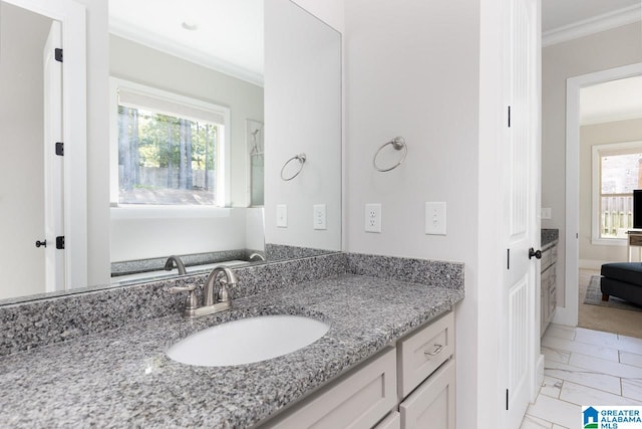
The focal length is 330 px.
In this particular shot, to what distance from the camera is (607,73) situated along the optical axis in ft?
9.64

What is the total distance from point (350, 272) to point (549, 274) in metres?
2.17

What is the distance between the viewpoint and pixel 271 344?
1.00 metres

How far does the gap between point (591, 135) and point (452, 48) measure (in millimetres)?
6536

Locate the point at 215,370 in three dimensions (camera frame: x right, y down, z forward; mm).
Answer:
(-200, 294, 631)

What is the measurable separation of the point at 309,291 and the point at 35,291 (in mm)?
789

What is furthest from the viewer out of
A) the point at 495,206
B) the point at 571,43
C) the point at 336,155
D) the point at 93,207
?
the point at 571,43

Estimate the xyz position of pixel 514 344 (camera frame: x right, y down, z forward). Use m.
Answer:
(0.88, 0.59, 1.53)

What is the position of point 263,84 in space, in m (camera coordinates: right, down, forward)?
(-0.23, -0.52, 1.33)

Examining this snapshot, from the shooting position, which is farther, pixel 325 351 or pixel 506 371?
pixel 506 371

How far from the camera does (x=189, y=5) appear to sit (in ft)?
3.52

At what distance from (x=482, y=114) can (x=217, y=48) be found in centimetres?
97

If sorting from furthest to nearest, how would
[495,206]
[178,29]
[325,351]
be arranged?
[495,206]
[178,29]
[325,351]

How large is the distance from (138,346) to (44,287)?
0.88 feet

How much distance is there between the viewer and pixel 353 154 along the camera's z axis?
158 centimetres

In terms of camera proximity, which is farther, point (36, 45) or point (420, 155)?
point (420, 155)

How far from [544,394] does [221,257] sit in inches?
81.1

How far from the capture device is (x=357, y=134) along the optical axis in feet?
5.13

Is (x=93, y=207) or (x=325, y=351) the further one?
(x=93, y=207)

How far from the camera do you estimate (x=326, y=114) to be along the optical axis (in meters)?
1.60

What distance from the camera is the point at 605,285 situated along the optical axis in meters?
3.80

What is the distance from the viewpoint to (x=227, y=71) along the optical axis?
3.92 ft

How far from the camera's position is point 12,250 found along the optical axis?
29.2 inches
